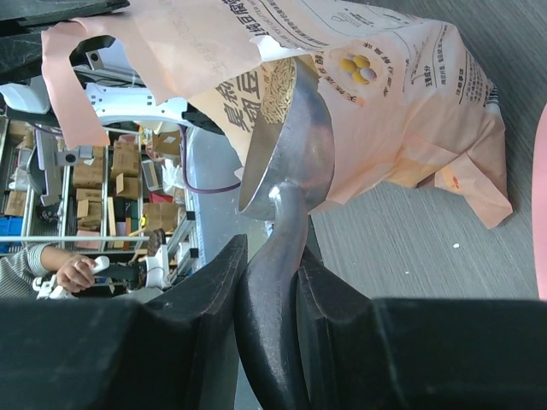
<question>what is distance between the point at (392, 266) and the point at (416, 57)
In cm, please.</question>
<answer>About 22.3 cm</answer>
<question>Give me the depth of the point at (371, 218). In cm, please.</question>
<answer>About 39.6 cm</answer>
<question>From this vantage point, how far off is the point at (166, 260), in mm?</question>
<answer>About 1129 mm</answer>
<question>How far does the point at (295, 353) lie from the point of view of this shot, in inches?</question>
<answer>About 3.5 in</answer>
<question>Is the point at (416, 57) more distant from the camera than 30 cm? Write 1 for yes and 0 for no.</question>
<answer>0</answer>
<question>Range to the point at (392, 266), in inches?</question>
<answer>About 14.4 in</answer>
